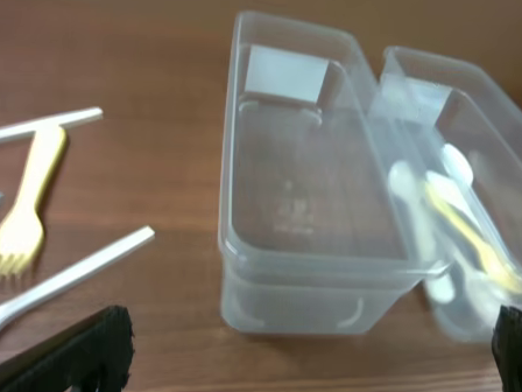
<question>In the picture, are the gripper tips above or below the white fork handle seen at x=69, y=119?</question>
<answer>below</answer>
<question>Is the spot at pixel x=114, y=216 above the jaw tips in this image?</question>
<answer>yes</answer>
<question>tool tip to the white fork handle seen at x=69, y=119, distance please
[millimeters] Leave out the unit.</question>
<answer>358</answer>
